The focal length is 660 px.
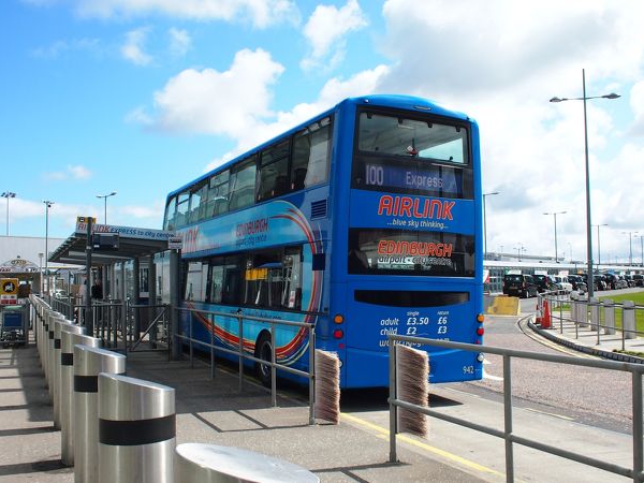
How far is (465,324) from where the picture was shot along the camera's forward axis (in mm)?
9781

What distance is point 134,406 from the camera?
3.15m

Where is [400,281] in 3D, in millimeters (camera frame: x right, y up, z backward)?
(1108, -565, -9308)

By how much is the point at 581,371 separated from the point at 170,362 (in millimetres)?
10499

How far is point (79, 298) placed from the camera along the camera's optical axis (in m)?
26.5

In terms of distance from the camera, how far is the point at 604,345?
58.6ft

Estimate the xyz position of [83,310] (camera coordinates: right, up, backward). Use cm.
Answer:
(-598, -173, -1668)

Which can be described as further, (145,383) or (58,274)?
(58,274)

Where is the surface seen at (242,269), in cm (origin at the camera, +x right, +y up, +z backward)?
(-146, -52, -1210)

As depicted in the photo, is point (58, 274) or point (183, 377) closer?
point (183, 377)

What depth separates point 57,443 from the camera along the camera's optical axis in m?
6.41

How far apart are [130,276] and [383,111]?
43.6 feet

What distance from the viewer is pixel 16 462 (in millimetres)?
5808

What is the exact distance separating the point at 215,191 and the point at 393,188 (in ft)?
19.0

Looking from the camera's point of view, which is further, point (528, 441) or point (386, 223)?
point (386, 223)

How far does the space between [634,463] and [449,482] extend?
1814mm

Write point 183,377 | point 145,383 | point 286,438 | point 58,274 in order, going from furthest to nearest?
point 58,274 > point 183,377 > point 286,438 > point 145,383

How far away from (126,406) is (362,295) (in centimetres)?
607

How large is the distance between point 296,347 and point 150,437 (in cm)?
664

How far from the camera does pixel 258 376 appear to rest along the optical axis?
11.7 meters

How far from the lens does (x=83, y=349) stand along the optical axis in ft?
16.2

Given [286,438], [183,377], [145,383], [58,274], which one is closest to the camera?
[145,383]

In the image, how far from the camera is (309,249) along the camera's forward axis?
9557 mm
